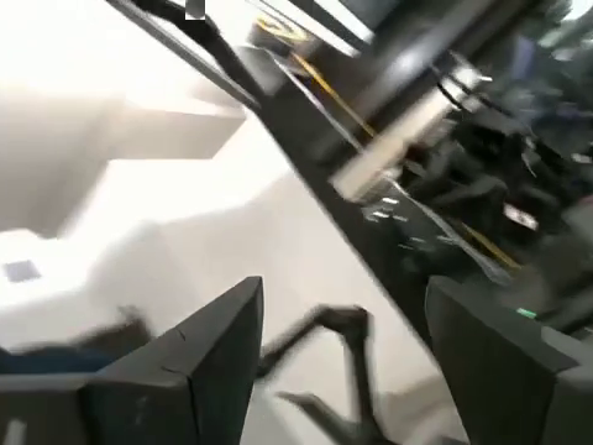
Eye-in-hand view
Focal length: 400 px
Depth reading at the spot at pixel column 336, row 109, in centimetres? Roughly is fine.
Roughly 352 centimeters from the viewpoint.
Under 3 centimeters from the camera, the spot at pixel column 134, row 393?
No.
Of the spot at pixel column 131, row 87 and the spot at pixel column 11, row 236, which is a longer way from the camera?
Looks like the spot at pixel column 11, row 236.
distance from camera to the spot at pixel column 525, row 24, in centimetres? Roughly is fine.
Looks like 303 centimeters.
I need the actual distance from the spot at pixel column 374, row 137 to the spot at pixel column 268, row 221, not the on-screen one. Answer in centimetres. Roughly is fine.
About 119 centimeters apart.
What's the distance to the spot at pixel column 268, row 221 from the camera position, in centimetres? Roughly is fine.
About 360 centimeters from the camera.
